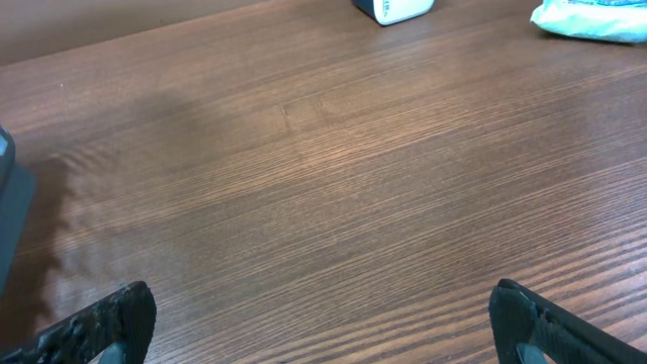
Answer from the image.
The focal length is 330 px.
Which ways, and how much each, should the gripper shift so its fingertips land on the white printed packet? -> right 275 millimeters, up 76 millimeters, forward 301 millimeters
